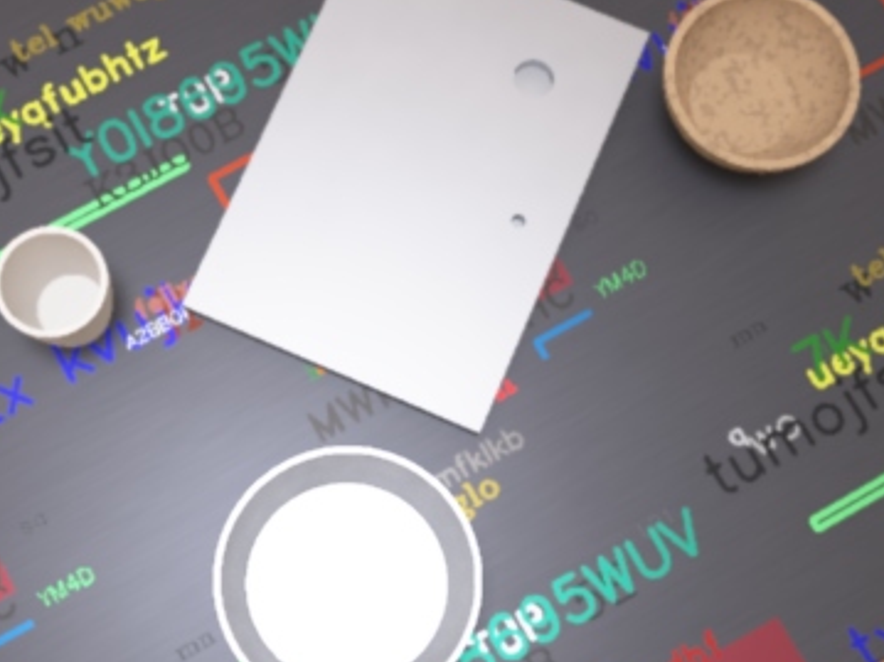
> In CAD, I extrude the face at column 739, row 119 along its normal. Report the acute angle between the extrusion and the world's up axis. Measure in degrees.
0
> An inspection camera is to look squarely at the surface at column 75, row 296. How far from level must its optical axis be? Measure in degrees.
90
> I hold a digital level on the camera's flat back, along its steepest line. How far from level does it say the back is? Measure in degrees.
15
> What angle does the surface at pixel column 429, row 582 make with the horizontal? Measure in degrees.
0
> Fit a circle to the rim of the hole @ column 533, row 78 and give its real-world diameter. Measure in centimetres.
2.0
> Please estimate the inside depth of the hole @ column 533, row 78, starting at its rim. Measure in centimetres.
0.7
